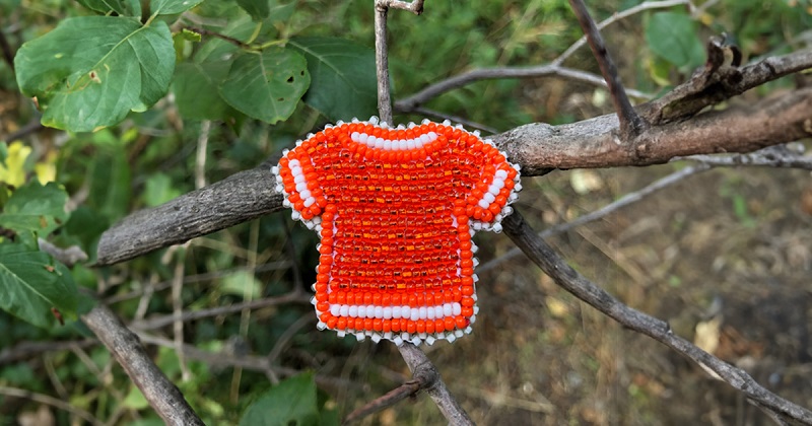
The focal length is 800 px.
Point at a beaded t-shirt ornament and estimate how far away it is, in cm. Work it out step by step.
Pixel: (397, 224)
Edges: (385, 123), (407, 340)
Size in the image = sqrt((407 - 385)^2 + (340 - 123)^2) = 218 px
True size: about 5.4 cm
Depth = focal length * true size / size in the image = 800 * 5.4 / 218 = 19.8 cm
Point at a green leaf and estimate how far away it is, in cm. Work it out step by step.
Pixel: (95, 71)
Edges: (18, 83), (173, 55)
Size in the image = sqrt((173 - 18)^2 + (83 - 55)^2) = 158 px
True size: about 3.4 cm
Depth = focal length * true size / size in the image = 800 * 3.4 / 158 = 17.2 cm
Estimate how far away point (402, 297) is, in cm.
19.8
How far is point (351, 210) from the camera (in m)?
0.198
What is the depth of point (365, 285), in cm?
20.1
